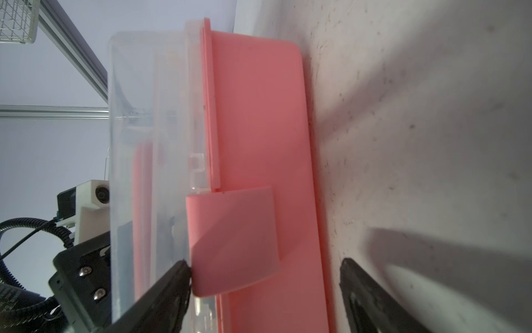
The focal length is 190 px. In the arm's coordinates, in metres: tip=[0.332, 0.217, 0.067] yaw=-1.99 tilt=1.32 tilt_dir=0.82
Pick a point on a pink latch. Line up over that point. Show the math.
Pink latch: pixel (233, 238)
Spot straight below the gripper: (353, 252)
Error right in the image ≈ -0.009 m
Error up in the image ≈ 0.012 m
Image right, in the arm's axes = (cos(yaw), sin(yaw)) = (cos(-1.99), sin(-1.99)) = (-0.407, -0.913)
Image up, in the arm's axes = (-sin(yaw), cos(yaw)) = (0.913, -0.407)
Move = error right × image right + error up × image up = -0.009 × (-0.407, -0.913) + 0.012 × (0.913, -0.407) = (0.015, 0.003) m
New position = tip + move = (0.332, 0.217) + (0.015, 0.003) = (0.347, 0.220) m
Length of the move = √(0.015² + 0.003²) = 0.015 m
Lined up already (within 0.02 m)? 0.015 < 0.02, so yes
